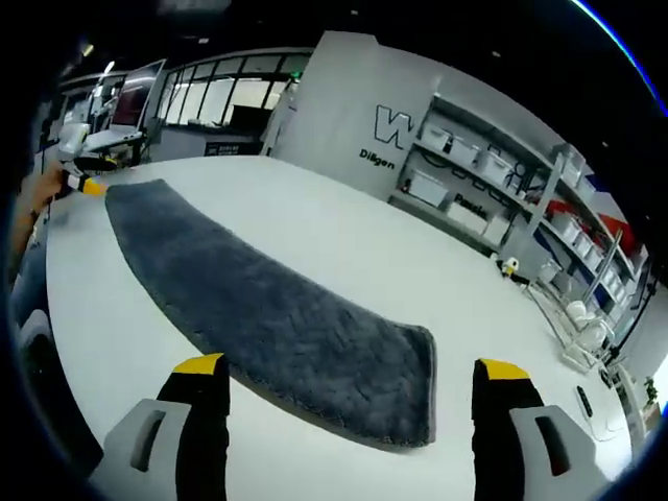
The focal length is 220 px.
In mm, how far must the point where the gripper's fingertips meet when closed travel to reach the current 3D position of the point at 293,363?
98

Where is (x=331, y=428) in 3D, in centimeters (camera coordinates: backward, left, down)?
(-14.6, 1.2, 14.2)

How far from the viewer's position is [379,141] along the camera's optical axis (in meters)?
2.405

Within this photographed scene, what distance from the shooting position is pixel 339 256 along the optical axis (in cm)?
41.8

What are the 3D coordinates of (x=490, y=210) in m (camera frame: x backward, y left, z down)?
(-2.268, -1.795, -0.617)

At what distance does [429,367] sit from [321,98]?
3028 mm

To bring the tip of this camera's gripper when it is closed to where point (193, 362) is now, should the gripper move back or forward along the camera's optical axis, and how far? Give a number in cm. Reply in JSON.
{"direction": "back", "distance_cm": 4.5}

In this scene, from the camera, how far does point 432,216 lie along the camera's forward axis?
2461mm

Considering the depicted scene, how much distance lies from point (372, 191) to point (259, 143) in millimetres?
1590

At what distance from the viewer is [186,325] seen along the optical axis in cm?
17.2

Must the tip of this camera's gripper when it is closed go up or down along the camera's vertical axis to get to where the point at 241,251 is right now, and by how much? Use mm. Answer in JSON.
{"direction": "up", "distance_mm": 69}

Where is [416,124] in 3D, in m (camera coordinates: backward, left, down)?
(-2.068, -0.811, -1.534)

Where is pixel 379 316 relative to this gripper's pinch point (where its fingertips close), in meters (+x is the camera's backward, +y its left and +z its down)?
(-0.172, -0.036, 0.024)

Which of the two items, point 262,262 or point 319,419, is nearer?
point 319,419

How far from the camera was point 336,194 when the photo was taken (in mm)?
843

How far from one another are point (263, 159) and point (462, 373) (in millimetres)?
1253

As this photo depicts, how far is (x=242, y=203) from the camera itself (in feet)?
1.558

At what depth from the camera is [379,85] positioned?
2.089 m

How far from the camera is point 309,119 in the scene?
2408 millimetres

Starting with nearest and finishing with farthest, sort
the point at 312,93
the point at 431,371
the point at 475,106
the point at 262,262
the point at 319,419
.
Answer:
the point at 319,419
the point at 431,371
the point at 262,262
the point at 475,106
the point at 312,93

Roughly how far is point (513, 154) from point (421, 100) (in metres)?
1.324

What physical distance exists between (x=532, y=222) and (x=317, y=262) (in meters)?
2.308

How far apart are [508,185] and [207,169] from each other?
2.994 m

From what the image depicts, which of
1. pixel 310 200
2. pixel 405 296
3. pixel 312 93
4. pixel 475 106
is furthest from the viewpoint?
pixel 312 93

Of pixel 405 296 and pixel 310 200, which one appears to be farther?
pixel 310 200

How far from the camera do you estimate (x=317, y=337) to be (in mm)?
231

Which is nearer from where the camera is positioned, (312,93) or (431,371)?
(431,371)
